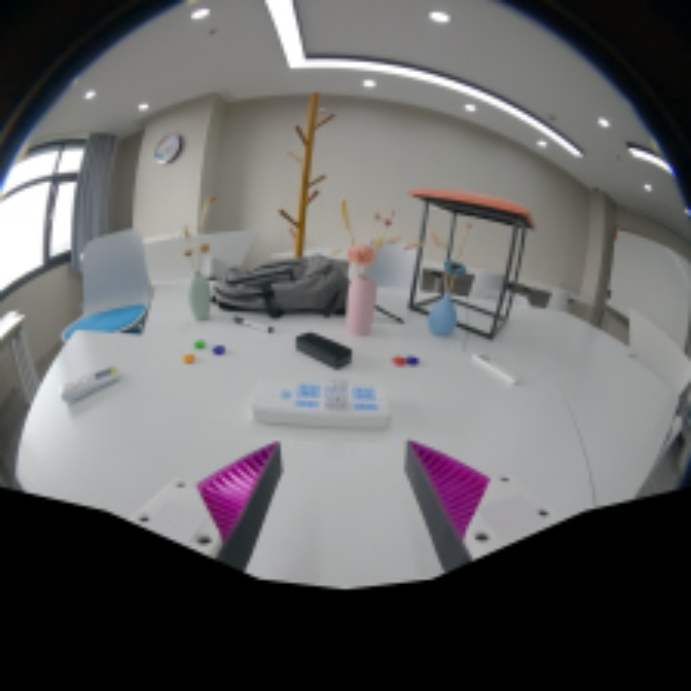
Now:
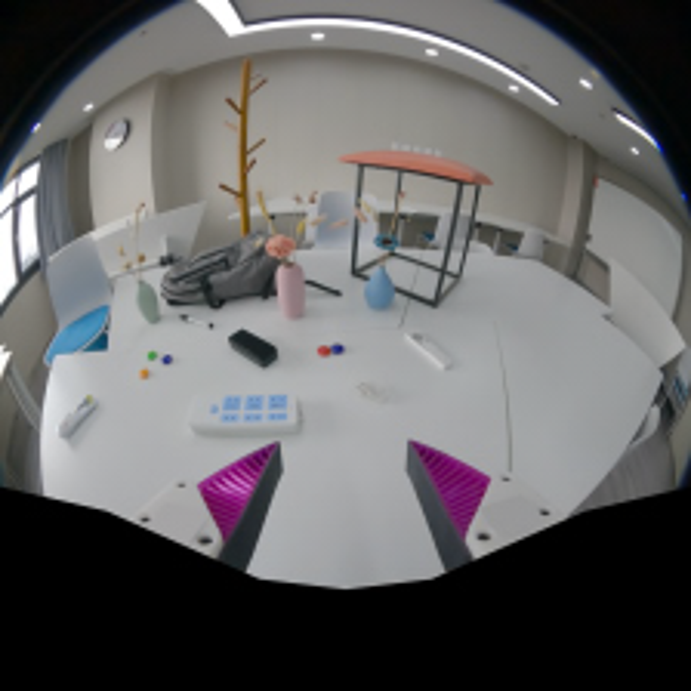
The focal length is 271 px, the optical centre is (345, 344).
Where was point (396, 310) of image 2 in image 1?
[457, 338]
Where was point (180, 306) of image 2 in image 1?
[233, 311]
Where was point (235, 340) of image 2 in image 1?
[306, 340]
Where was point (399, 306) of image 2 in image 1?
[459, 336]
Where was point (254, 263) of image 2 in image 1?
[321, 278]
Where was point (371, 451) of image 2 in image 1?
[467, 448]
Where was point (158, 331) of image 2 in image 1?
[208, 327]
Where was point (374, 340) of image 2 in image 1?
[444, 358]
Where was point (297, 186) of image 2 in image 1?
[340, 237]
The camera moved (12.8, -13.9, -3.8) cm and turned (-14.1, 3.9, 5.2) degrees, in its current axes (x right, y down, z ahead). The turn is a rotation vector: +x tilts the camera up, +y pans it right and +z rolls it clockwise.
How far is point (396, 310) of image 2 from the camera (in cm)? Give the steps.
Same point in image 1: (457, 338)
Lens distortion: small
Without the rotation = (457, 338) rotated by (14.1, -3.9, -5.2) degrees = (436, 261)
Parallax in y = 261 - 310 = -49 px
Pixels from centre = 261 - 344 = -83 px
Depth = (focal length * move down - pixels from centre * move ahead) / parallax = (271 * (-13.9) - (-83) * (-3.8)) / (-49) = (-3766.9 - 315.4) / (-49) = -4082.3 / (-49) = 83.3 cm
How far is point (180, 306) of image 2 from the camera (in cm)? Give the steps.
Same point in image 1: (233, 311)
Lens distortion: too large to triangulate
Estimated depth ≈ 80.6 cm
